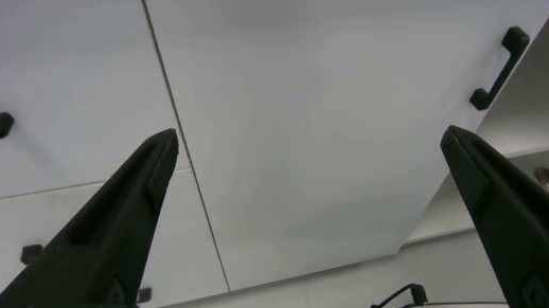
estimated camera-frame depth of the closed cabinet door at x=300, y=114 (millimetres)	384
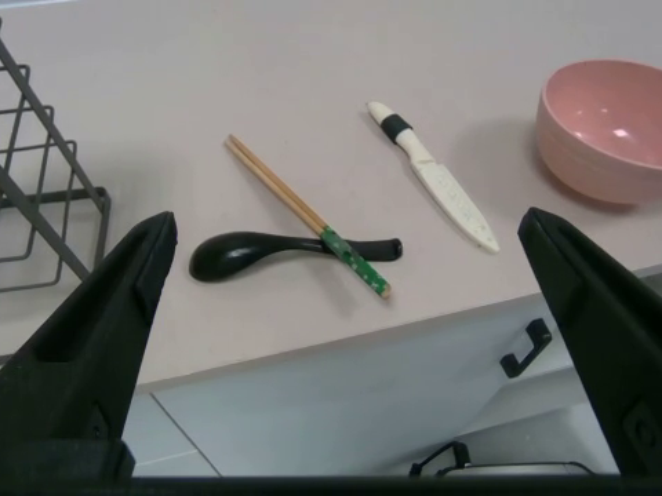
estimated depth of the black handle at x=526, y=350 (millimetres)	487
